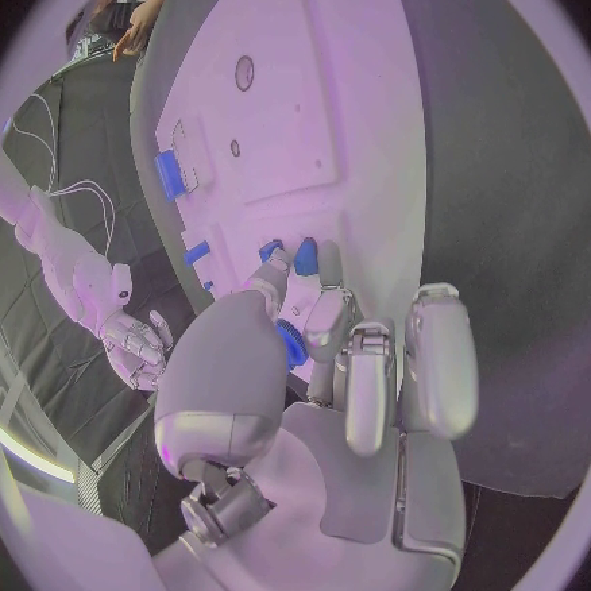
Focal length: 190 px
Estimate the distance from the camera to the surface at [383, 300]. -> 12.3 centimetres
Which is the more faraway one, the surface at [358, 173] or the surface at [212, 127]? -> The surface at [212, 127]
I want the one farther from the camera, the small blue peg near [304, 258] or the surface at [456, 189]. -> The small blue peg near [304, 258]
